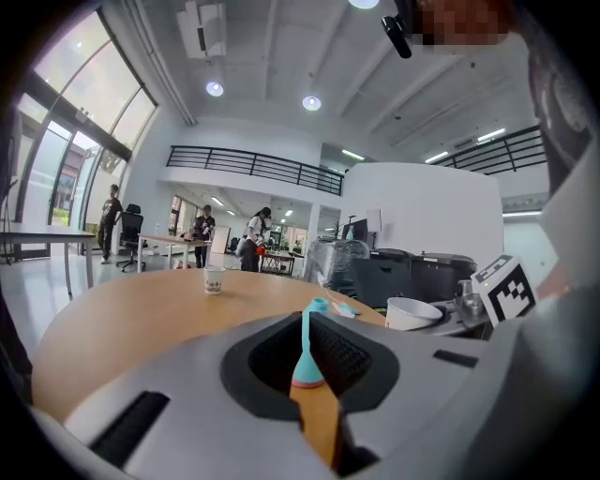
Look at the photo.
Camera-to-pixel (377,233) range? Measure in m.
2.48
Taking depth into account, what's the distance between pixel (253,304) and pixel (205,178)? Measure in m.
4.68
delta depth pixel (205,178) vs pixel (415,322)? Measure in m.
3.46
Along the viewing direction, how far away is pixel (412,265)? Measure in m.
1.10
